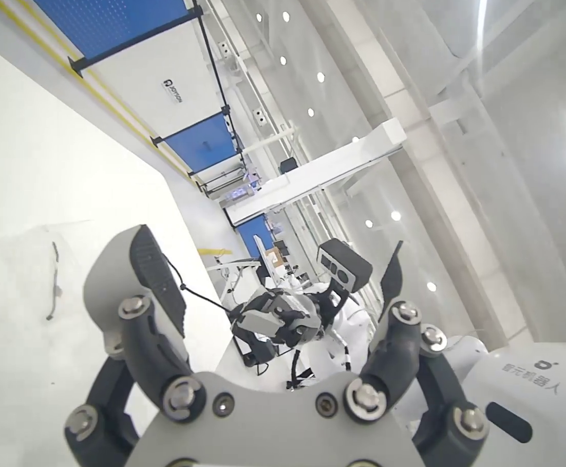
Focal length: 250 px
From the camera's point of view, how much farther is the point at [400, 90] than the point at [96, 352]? 383 centimetres.
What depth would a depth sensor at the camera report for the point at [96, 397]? 7 centimetres.
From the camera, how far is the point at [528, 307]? 386 centimetres.
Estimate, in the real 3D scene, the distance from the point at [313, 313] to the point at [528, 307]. 547 centimetres.
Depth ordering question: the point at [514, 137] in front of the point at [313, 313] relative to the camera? No.
